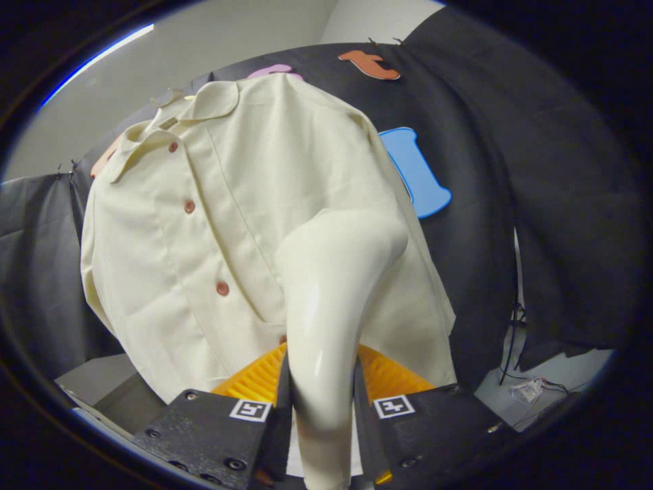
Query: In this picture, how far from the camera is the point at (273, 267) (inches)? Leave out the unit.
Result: 7.7
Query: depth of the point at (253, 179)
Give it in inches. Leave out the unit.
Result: 8.3
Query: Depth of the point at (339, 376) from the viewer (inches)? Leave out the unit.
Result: 3.6
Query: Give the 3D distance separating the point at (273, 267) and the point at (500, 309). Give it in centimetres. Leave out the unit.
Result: 81.3
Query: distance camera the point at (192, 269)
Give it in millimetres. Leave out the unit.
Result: 191
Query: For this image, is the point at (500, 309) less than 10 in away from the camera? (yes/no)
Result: No.
